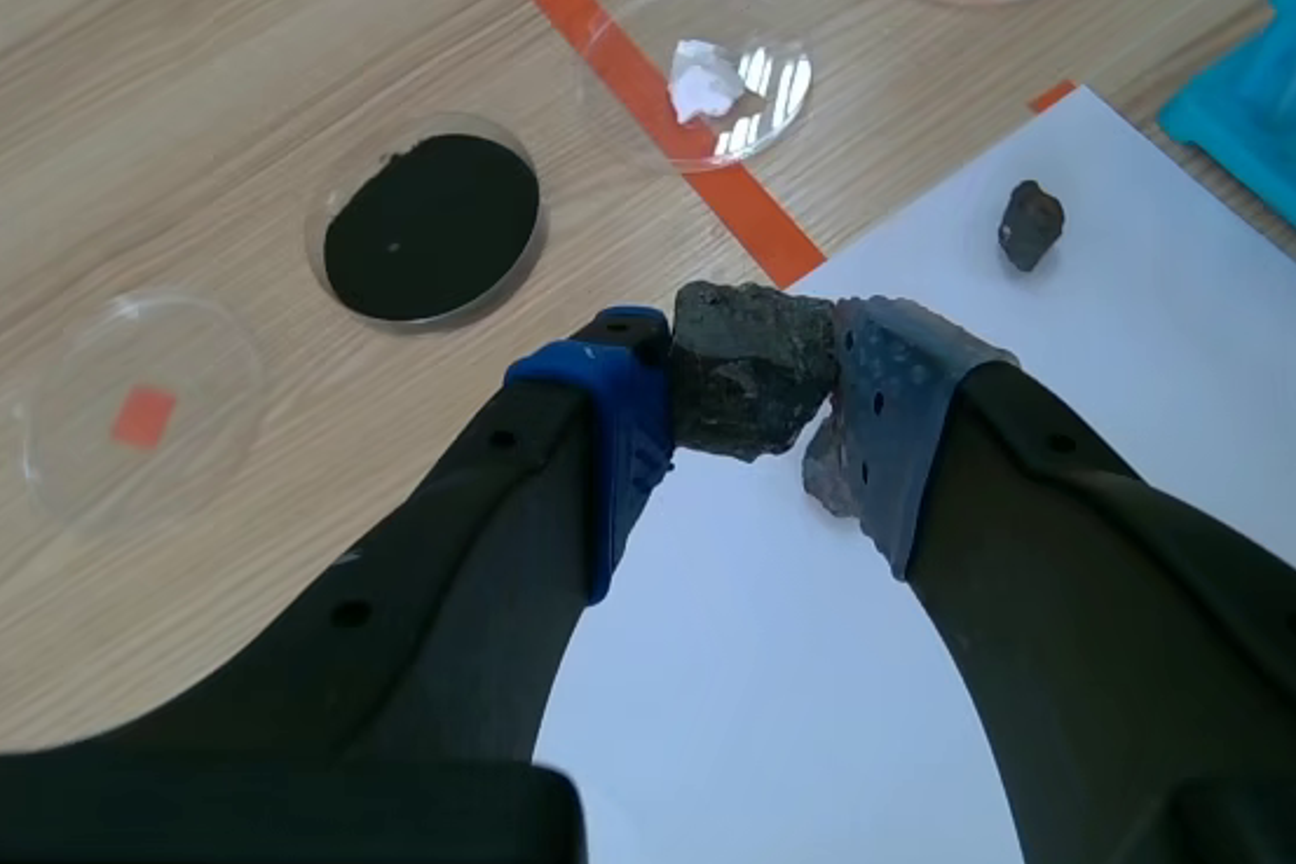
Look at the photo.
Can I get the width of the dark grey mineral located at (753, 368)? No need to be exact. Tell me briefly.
25 mm, roughly.

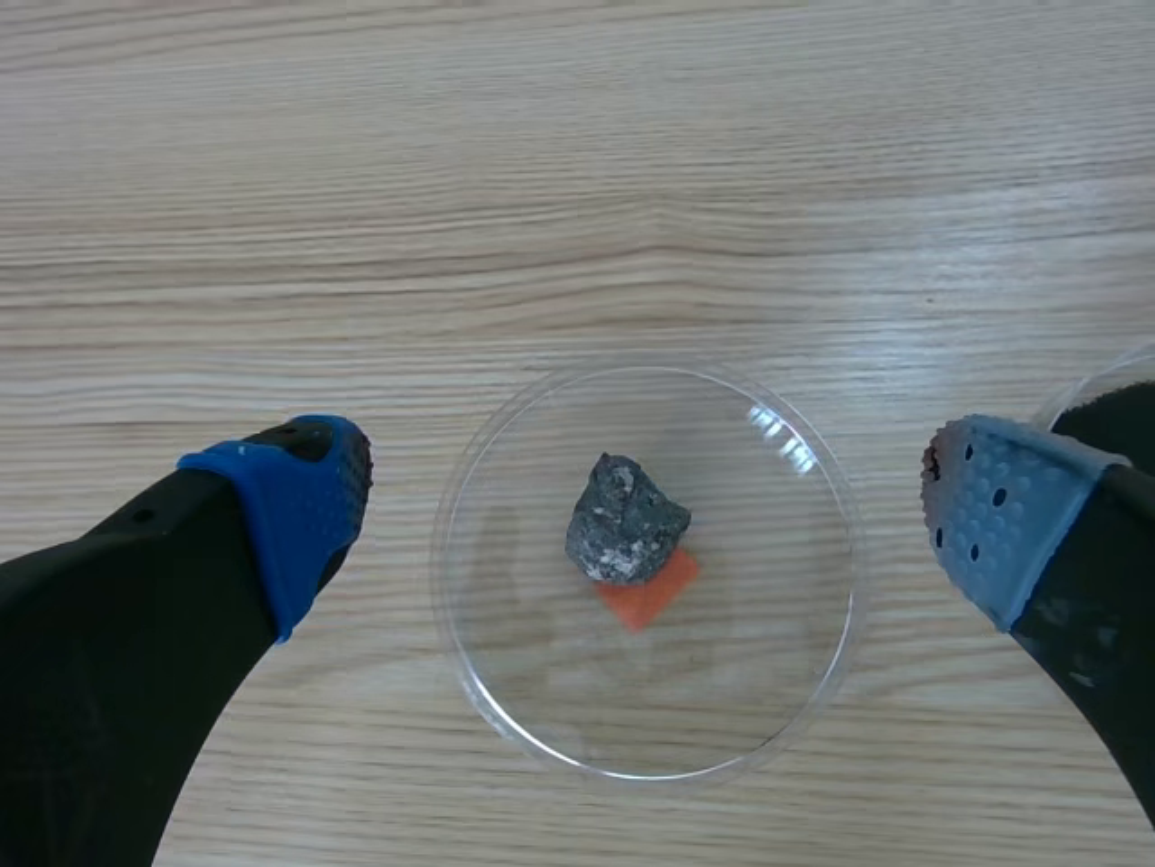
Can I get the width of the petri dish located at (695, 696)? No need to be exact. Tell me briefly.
99 mm, roughly.

